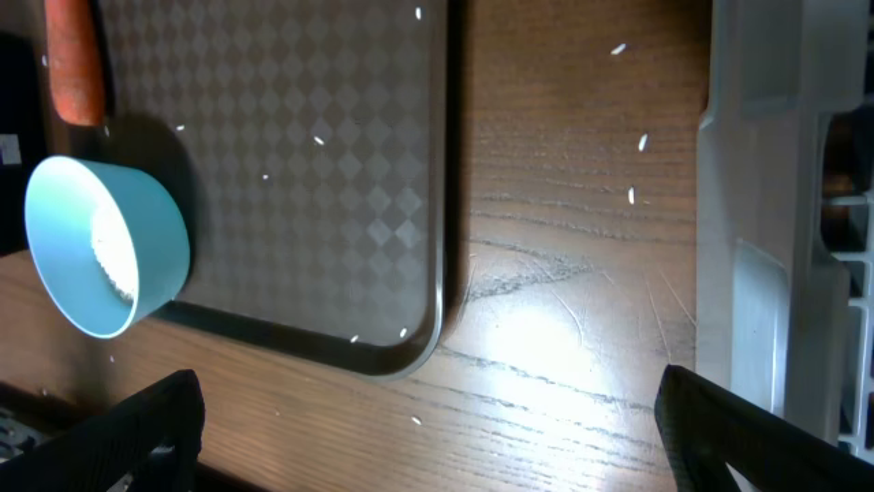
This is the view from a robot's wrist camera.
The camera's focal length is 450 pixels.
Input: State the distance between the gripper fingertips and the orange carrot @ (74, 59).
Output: about 34.3 centimetres
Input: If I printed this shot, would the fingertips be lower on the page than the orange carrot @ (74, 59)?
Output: yes
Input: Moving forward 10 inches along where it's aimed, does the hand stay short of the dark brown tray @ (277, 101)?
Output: no
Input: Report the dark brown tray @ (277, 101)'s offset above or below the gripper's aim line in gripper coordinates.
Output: up 4.0 centimetres
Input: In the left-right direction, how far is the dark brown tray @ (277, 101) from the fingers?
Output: left 8.9 centimetres
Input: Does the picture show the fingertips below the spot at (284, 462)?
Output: no
